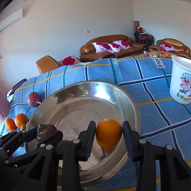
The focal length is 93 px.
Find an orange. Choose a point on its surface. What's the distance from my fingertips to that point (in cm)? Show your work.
Where the fingertips would meet: at (108, 125), depth ≈ 12.9 cm
Orange: at (108, 133), depth ≈ 10.2 cm
Forward = object depth − fingertip depth = 10.2 − 12.9 = -2.7 cm
Right of the fingertips ≈ 0.0 cm
Down from the fingertips ≈ 0.3 cm
Straight-line distance = √(forward² + right² + down²) = √((-2.7)² + 0.0² + 0.3²) = 2.7 cm
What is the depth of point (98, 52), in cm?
202.6
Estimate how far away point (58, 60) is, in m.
2.00
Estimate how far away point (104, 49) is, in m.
2.03
